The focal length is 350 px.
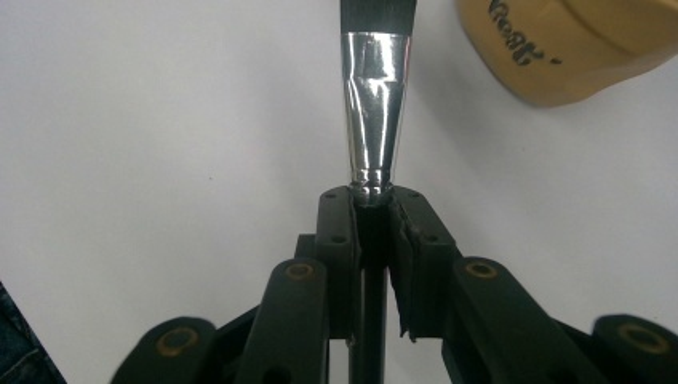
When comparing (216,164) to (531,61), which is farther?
(216,164)

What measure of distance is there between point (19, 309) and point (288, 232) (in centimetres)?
13.3

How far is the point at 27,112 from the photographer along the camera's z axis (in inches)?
6.52

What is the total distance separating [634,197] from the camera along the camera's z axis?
159mm

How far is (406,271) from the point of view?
0.248ft

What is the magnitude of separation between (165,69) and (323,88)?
0.253ft

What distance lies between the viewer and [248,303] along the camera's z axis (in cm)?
16.2

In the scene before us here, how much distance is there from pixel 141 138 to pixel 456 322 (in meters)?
0.160

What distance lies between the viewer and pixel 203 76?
0.166m

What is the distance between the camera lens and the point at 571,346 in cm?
4.9

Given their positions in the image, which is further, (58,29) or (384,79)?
(58,29)

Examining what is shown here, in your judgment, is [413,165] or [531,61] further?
[413,165]

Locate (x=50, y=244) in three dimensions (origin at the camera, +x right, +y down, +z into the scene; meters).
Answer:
(-0.137, 0.025, 0.164)

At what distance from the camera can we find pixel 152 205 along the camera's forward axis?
16.4 cm

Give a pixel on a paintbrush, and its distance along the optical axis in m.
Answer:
(376, 104), 0.080 m

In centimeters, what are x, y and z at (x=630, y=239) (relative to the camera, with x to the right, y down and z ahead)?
(13.4, 2.2, 15.8)

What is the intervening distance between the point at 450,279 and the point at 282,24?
14.5 cm

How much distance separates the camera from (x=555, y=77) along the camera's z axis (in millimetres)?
129
